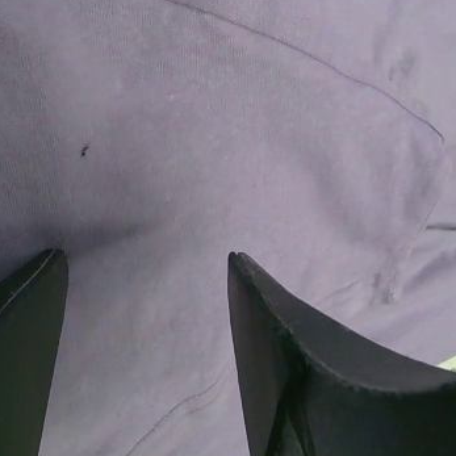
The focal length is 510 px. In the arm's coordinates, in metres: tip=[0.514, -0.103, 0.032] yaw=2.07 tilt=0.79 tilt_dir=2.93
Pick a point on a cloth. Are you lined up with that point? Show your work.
Cloth: pixel (145, 66)
Spot straight below the gripper: (116, 241)
Gap right in the image ≈ 0.012 m
Gap up in the image ≈ 0.054 m
Image right, in the arm's axes = (cos(yaw), sin(yaw)) = (cos(2.07), sin(2.07)) = (-0.479, 0.878)
Image up, in the arm's axes = (-sin(yaw), cos(yaw)) = (-0.878, -0.479)
Move = gap right × image right + gap up × image up = 0.012 × (-0.479, 0.878) + 0.054 × (-0.878, -0.479) = (-0.053, -0.015) m
Goal = tip + move = (0.514, -0.103) + (-0.053, -0.015) = (0.461, -0.118) m
Length of the move = √((-0.053)² + (-0.015)²) = 0.055 m
Lined up (within 0.02 m)? 0.055 ≥ 0.02, so no
